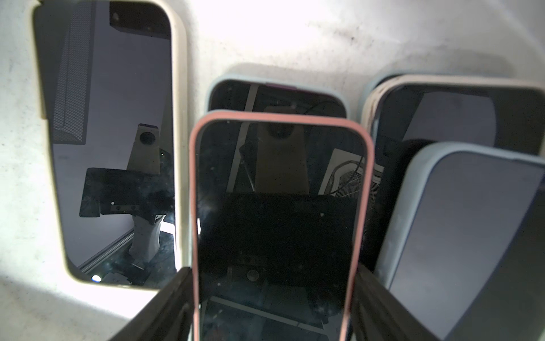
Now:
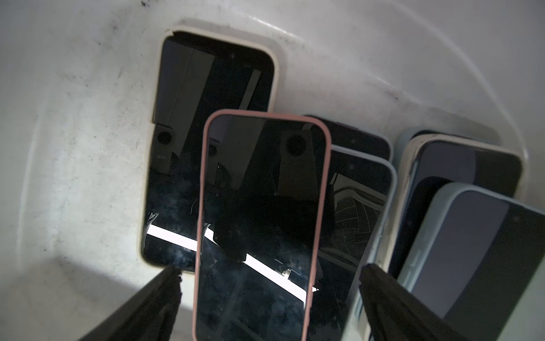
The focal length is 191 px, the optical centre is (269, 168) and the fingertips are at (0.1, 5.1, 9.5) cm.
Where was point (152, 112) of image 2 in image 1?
[41, 106]
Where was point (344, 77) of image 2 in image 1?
[275, 21]
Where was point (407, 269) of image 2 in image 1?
[379, 269]
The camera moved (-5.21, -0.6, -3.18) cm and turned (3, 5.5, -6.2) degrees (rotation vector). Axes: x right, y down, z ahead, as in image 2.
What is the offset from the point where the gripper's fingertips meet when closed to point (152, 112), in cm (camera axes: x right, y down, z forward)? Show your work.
Same point in image 1: (41, 106)
Lens distortion: small
Without the rotation = (41, 106) rotated by (-3, -5.5, 6.2) degrees = (5, 82)
Disparity in x = 5 - 152 = -147 px
Pixels from centre = 5 - 269 = -264 px
Depth = (focal length · move right - pixels from centre · move ahead) / disparity = (191 · (-5.21) - (-264) · (-3.18)) / (-147) = (-995.11 - 839.52) / (-147) = -1834.63 / (-147) = 12.5 cm
Right of the camera ≈ -7.6 cm
Down from the camera ≈ -3.4 cm
Offset = (right, down, depth) - fingertips = (-7.6, -3.4, 12.5) - (0.1, 5.1, 9.5) = (-7.7, -8.5, 3.0) cm
Between the fingers? no
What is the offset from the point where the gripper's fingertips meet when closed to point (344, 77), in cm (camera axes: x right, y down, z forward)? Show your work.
Same point in image 1: (275, 21)
Lens distortion: small
Without the rotation = (275, 21) rotated by (-3, -5.5, 6.2) degrees = (272, 37)
Disparity in x = 272 - 344 = -72 px
Pixels from centre = 272 - 269 = 3 px
Depth = (focal length · move right - pixels from centre · move ahead) / disparity = (191 · (-5.21) - 3 · (-3.18)) / (-72) = (-995.11 - (-9.54)) / (-72) = -985.57 / (-72) = 13.7 cm
Right of the camera ≈ 5.4 cm
Down from the camera ≈ -6.1 cm
Offset = (right, down, depth) - fingertips = (5.4, -6.1, 13.7) - (0.1, 5.1, 9.5) = (5.3, -11.2, 4.2) cm
Between the fingers? no
